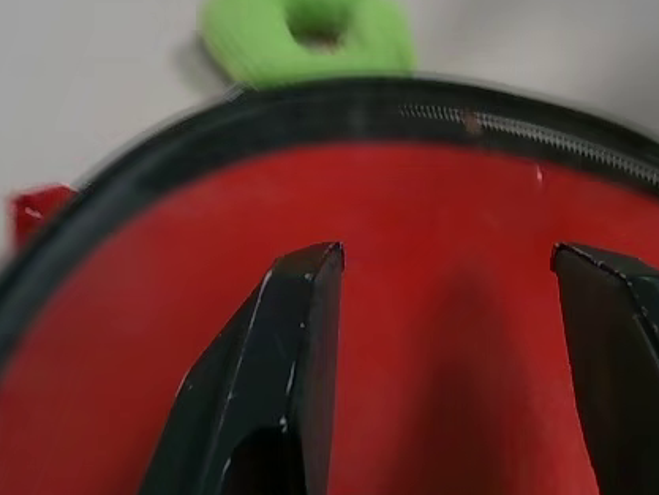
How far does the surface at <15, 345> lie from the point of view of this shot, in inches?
approx. 4.7 in
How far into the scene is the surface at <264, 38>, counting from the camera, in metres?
approx. 0.178 m
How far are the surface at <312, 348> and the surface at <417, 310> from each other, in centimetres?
approx. 5.7 cm
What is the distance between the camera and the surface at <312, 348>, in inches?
approx. 2.9 in
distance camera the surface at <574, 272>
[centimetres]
approx. 9.2 cm
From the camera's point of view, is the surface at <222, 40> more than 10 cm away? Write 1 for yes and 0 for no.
1
